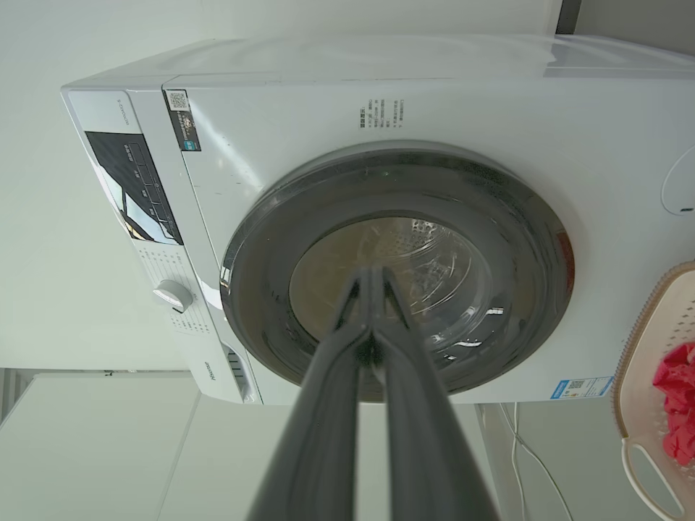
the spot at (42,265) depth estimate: 1270 millimeters
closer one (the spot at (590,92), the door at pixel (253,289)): the spot at (590,92)
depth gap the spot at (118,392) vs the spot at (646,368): 1038 millimeters
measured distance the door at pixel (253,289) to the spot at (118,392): 1415 millimeters
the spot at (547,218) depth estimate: 410 millimeters
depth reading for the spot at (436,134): 393 millimeters
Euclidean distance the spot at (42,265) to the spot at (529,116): 1552 millimeters
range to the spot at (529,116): 378 millimeters
